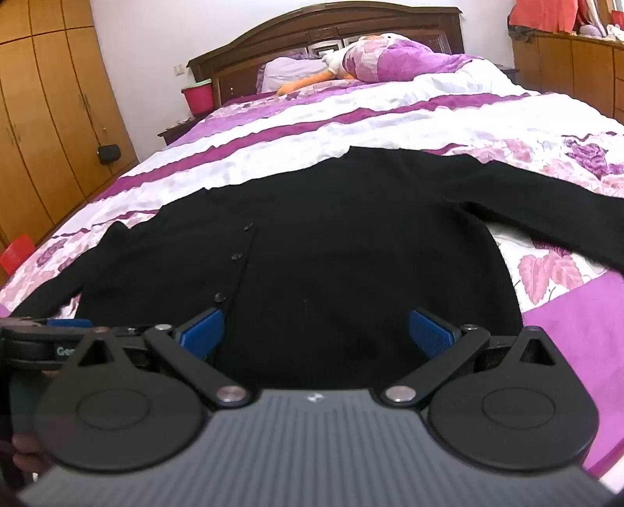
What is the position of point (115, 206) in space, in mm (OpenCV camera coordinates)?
(-488, -81, 577)

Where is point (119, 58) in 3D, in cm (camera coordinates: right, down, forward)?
(-184.0, -169.2, 182.3)

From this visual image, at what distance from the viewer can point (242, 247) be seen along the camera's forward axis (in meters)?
0.288

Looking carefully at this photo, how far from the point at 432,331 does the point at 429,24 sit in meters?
2.339

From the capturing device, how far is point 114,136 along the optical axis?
82.12 inches

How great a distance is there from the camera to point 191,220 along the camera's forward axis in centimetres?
37.9

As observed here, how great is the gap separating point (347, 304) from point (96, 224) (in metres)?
0.618

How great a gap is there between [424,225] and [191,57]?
2484 millimetres

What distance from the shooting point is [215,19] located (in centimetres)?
169.0

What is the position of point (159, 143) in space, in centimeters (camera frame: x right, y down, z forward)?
(-148.7, -91.9, 235.3)

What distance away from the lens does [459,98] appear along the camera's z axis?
0.592m

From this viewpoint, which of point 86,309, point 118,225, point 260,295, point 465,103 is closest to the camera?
point 260,295

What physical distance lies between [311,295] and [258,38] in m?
2.234

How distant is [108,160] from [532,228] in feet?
9.139

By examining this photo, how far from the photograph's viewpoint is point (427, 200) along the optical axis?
0.918 feet

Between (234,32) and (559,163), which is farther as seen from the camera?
(234,32)

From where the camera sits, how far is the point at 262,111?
1208 millimetres

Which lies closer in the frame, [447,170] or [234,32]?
[447,170]

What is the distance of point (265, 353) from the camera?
184mm

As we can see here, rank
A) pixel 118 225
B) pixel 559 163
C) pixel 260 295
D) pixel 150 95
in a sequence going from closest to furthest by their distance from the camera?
pixel 260 295 → pixel 559 163 → pixel 118 225 → pixel 150 95

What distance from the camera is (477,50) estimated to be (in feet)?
5.456

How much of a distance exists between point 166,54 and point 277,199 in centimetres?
246.7
